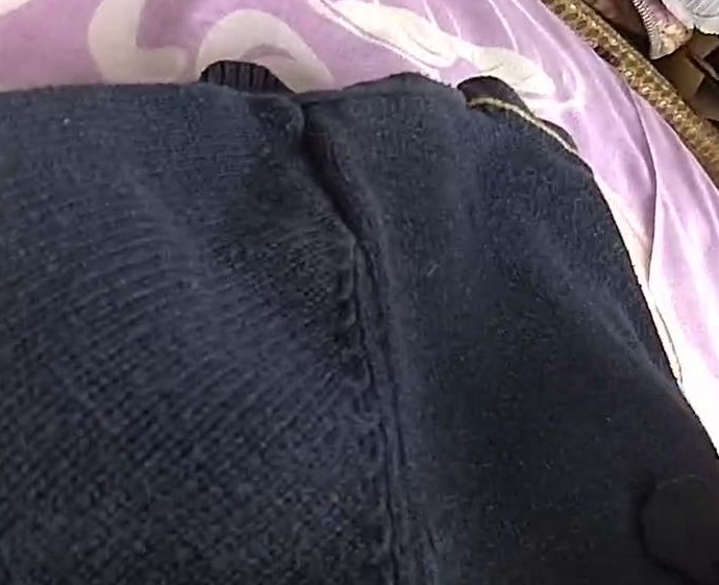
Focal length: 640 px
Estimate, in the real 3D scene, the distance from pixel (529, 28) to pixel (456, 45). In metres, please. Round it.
0.07 metres
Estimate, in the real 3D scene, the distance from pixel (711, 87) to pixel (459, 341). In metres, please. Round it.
0.56 metres
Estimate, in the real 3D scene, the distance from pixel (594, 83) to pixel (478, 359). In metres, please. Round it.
0.26 metres
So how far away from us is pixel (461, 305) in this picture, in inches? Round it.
5 inches
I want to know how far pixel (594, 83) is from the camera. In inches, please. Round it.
13 inches
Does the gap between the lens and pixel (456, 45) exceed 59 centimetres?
no
